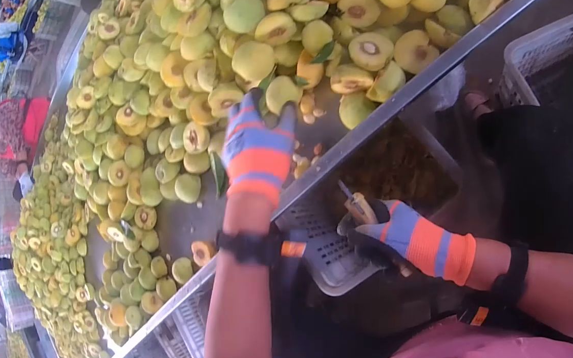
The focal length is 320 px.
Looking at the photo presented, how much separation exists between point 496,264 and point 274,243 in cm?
24.4

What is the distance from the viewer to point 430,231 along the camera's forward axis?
29.7 centimetres

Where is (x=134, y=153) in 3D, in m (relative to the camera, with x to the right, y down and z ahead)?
(-0.363, -0.068, 0.688)

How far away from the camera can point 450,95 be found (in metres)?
0.425

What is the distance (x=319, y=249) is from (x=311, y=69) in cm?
41.4

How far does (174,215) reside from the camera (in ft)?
2.209

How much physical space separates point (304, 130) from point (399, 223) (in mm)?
238

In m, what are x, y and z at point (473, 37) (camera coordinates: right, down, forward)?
(0.231, -0.190, 0.323)

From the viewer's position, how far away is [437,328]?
350 mm

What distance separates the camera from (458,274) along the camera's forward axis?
0.278 metres

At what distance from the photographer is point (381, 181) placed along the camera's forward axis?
2.557ft

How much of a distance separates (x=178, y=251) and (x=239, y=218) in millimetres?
374

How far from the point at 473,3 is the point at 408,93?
0.163 metres

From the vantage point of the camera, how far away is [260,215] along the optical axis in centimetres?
34.9

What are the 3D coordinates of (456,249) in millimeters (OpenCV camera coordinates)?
(168, 67, 274)

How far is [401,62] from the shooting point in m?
0.387

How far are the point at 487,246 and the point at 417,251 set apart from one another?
0.243 ft

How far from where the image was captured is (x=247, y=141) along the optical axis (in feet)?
1.208
